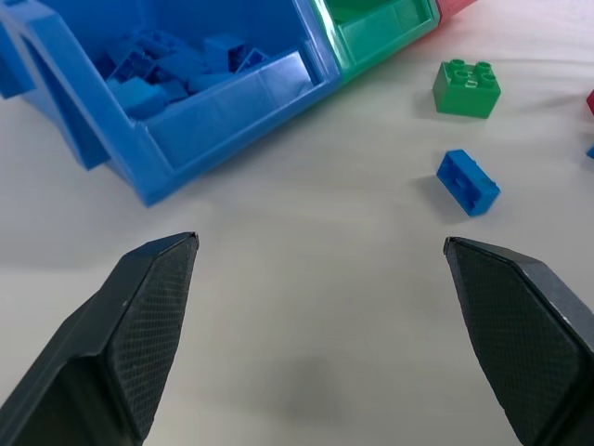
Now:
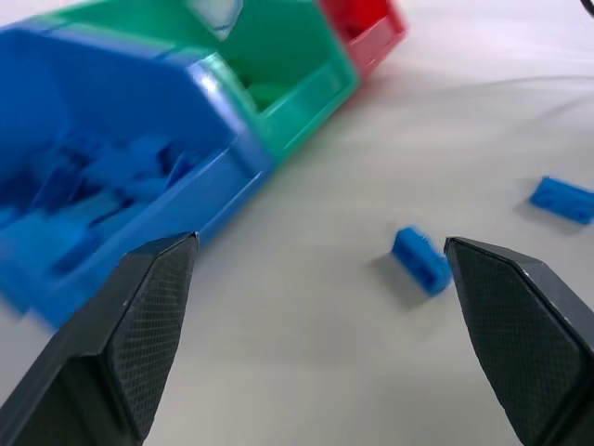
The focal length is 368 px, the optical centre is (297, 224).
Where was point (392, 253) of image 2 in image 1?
[437, 174]
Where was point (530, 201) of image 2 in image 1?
[587, 154]
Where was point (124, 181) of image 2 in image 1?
[194, 74]
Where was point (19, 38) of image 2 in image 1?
out of view
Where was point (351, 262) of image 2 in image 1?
[397, 177]
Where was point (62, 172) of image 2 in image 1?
[137, 59]
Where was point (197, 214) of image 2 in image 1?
[262, 99]
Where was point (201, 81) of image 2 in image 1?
out of view
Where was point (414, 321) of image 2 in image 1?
[451, 233]
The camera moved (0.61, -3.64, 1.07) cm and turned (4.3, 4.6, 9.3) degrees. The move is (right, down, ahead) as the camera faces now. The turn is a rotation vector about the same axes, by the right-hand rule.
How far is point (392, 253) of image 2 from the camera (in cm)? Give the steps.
Match in image 1: (437, 174)
Lens distortion: small
Corrected for the turn = (437, 174) rotated by (-4.3, -4.6, -9.3) degrees = (396, 184)
Shift in y = 184 − 253 = -69 px
Pixels from centre = 184 − 224 = -40 px
Depth = (focal length × move down − pixels from centre × move ahead) ÷ shift = (368 × (-3.64) − (-40) × 1.07) ÷ (-69) = (-1339.52 − (-42.8)) ÷ (-69) = -1296.72 ÷ (-69) = 18.8 cm
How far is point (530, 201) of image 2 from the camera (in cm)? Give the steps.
Match in image 1: (587, 154)
Lens distortion: too large to triangulate
Depth ≈ 21.4 cm
